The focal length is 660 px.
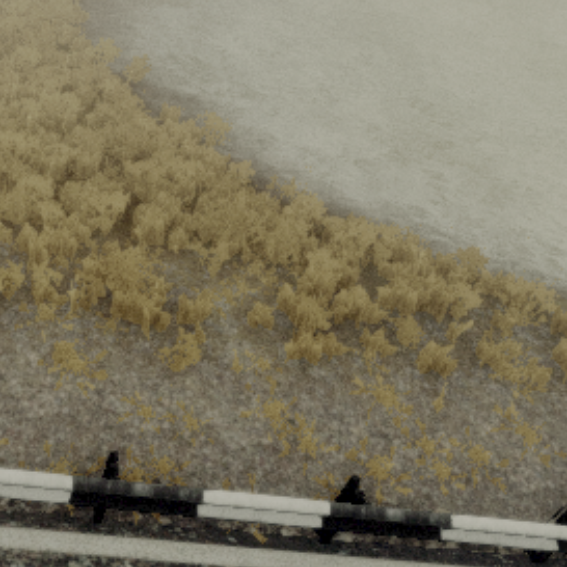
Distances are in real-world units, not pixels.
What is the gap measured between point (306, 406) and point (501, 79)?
42.2 ft

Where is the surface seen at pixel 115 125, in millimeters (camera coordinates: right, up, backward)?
(-2624, 2464, -9961)

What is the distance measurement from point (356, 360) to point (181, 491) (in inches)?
136

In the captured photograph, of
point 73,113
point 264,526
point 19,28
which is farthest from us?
point 19,28

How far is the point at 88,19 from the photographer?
13.0 metres

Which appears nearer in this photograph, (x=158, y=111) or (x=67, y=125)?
(x=67, y=125)

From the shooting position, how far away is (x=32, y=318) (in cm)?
715

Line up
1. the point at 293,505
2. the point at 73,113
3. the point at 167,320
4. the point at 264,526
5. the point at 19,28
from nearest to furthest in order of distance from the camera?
the point at 293,505
the point at 264,526
the point at 167,320
the point at 73,113
the point at 19,28

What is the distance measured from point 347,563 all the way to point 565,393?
13.1 feet

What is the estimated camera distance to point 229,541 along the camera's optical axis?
247 inches

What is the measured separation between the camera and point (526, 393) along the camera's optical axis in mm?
8895

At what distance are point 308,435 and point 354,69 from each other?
1044 centimetres

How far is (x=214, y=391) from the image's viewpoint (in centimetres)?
740

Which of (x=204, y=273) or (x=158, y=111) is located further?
(x=158, y=111)

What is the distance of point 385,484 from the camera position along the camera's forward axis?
7.40 m

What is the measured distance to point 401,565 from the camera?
670cm

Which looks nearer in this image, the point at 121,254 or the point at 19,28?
the point at 121,254

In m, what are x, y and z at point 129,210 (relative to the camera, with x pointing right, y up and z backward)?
(-2.17, 1.02, -9.18)

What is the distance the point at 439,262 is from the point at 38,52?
7245 mm

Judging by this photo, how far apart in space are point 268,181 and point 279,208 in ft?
2.35

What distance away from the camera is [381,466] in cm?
732

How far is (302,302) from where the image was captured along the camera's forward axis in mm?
8172

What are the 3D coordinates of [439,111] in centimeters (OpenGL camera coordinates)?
(329, 384, -1512)
